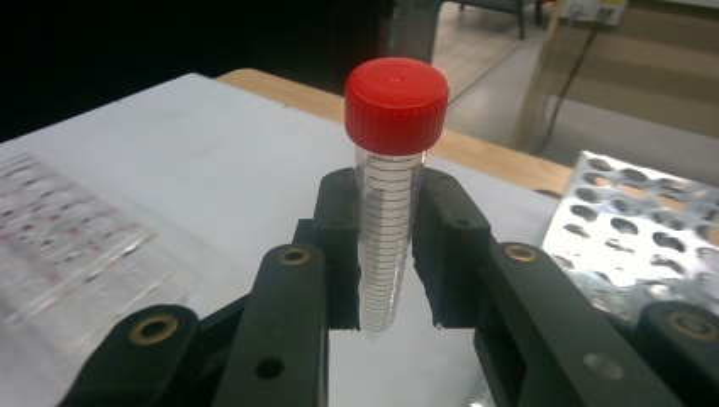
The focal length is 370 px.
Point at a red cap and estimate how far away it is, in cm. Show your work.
Position in the image: (395, 89)
Edge pixels: (346, 106), (445, 106)
Span in pixels = 445 - 346 = 99 px
Actual span ≈ 1.9 cm
Distance = focal length · actual span / span in pixels = 370 · 1.9 / 99 = 7.1 cm
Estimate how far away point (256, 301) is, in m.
0.060
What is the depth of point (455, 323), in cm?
8.3
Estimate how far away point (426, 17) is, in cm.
176.9
